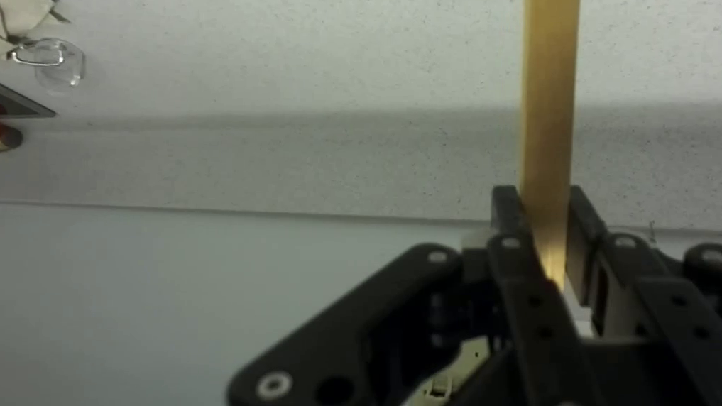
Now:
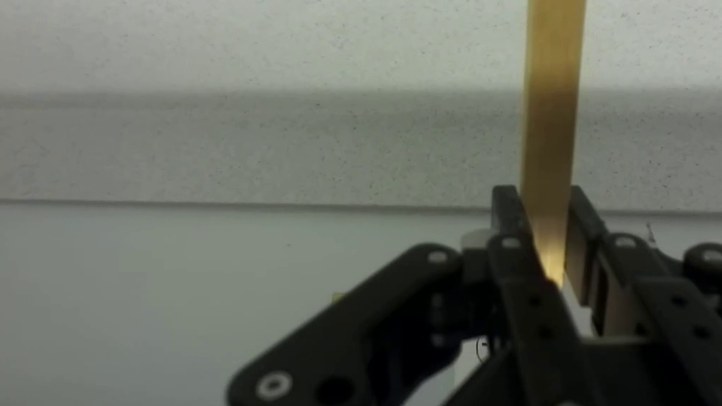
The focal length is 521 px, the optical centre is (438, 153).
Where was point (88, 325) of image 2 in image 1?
[214, 319]
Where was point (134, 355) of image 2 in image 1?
[251, 348]
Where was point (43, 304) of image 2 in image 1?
[180, 298]
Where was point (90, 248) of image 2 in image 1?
[216, 250]
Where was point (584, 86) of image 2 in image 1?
[677, 100]
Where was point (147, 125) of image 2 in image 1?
[262, 142]
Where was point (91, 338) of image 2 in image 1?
[217, 331]
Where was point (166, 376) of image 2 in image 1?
hidden
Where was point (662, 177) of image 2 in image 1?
out of view
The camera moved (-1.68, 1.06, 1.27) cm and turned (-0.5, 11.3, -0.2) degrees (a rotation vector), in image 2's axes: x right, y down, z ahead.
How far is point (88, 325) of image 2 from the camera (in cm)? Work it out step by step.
Same point in image 1: (214, 319)
Lens distortion: small
Corrected for the turn = (214, 319) rotated by (0.5, -11.3, 0.2) degrees = (79, 332)
Disparity in x = 79 - 88 = -9 px, too small to triangulate
Estimated depth ≈ 49.4 cm
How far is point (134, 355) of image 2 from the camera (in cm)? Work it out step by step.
Same point in image 1: (251, 348)
Lens distortion: small
Corrected for the turn = (251, 348) rotated by (0.5, -11.3, 0.2) degrees = (125, 361)
Disparity in x = 125 - 134 = -9 px, too small to triangulate
Estimated depth ≈ 48.0 cm
